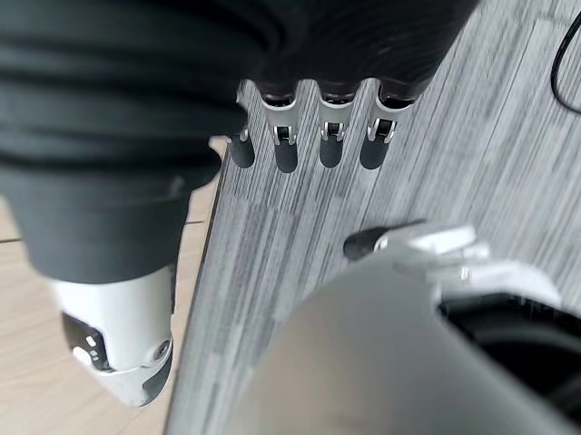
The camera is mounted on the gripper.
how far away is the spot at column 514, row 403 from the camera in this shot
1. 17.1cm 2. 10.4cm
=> 2. 10.4cm
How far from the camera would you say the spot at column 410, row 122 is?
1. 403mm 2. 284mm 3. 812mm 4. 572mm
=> 4. 572mm
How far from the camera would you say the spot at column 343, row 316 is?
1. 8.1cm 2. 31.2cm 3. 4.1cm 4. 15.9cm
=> 4. 15.9cm
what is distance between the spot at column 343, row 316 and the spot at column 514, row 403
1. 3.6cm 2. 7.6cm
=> 2. 7.6cm
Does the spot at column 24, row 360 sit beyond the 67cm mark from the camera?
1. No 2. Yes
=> 1. No
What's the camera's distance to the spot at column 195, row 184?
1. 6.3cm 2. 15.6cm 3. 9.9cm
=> 1. 6.3cm
